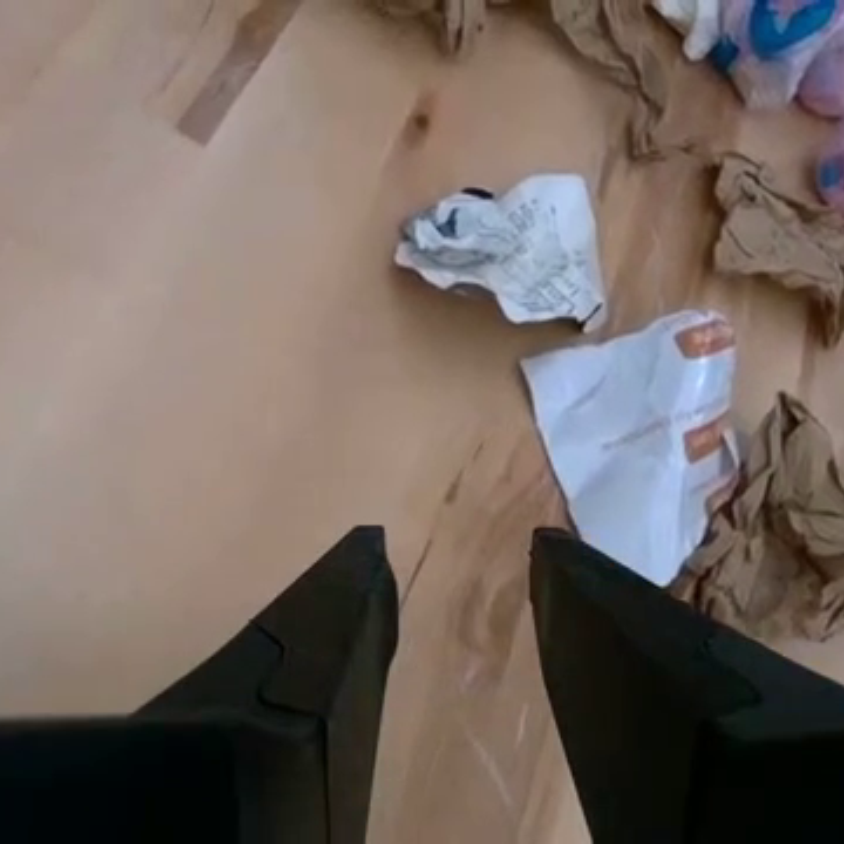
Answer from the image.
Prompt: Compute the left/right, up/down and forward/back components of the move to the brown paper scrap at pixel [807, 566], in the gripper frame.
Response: 11.6 centimetres right; 6.3 centimetres down; 10.7 centimetres forward

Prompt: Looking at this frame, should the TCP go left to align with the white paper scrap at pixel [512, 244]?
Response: No

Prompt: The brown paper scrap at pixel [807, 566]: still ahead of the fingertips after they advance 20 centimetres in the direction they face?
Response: No

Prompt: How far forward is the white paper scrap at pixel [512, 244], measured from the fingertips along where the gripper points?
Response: 13.7 centimetres

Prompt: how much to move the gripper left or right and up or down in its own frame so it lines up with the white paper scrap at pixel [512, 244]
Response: 2.4 centimetres right; 3.0 centimetres up

